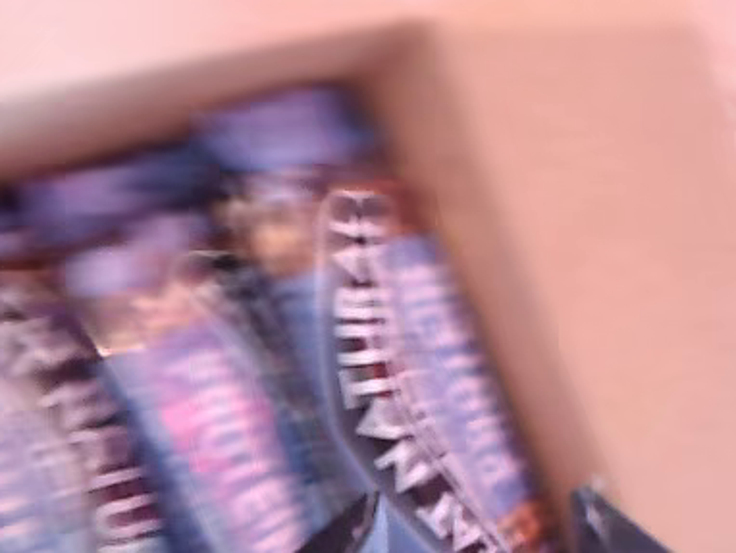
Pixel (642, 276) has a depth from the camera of 17.4 cm.
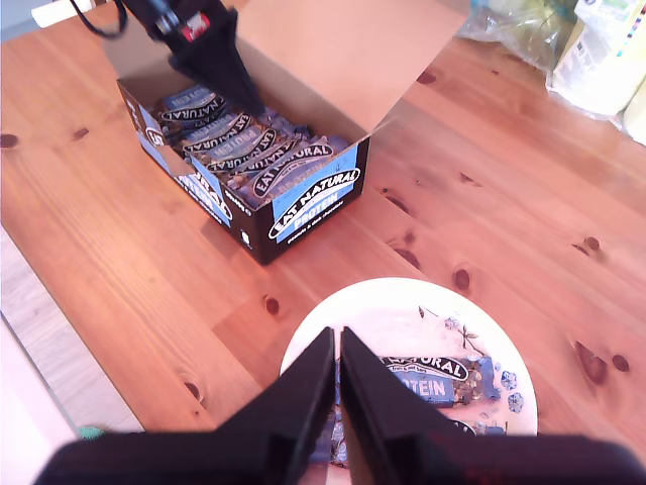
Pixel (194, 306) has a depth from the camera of 42.1 cm.
